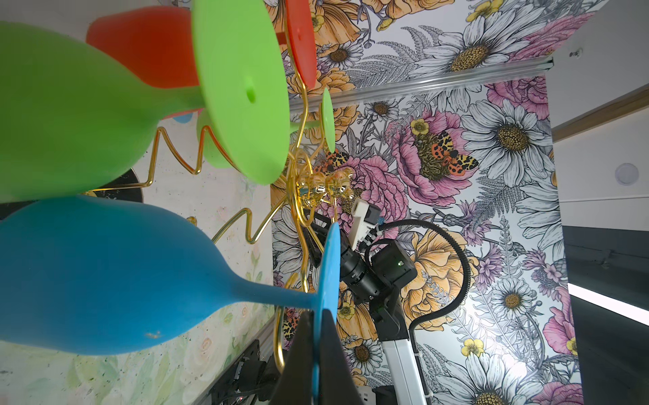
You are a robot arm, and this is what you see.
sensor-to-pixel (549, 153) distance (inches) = 28.5
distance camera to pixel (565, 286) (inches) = 27.5
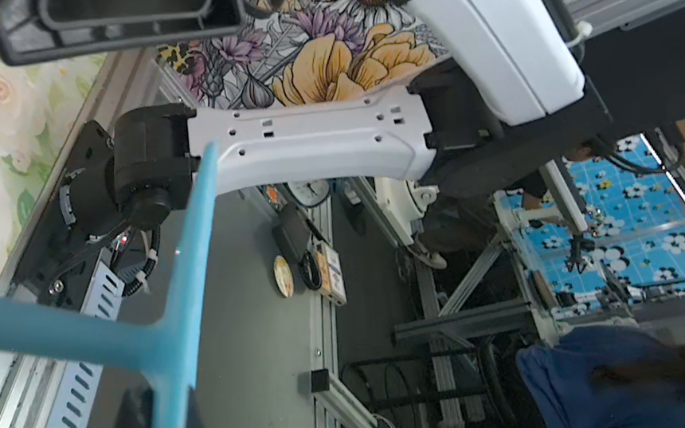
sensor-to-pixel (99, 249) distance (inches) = 19.5
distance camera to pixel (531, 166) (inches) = 17.3
